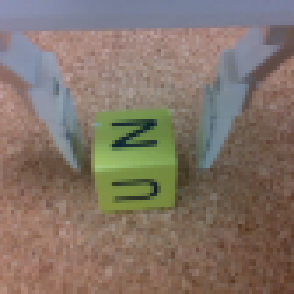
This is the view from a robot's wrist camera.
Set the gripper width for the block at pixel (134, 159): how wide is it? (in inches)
roughly 1.4 inches
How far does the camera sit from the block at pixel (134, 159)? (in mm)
roughly 153 millimeters
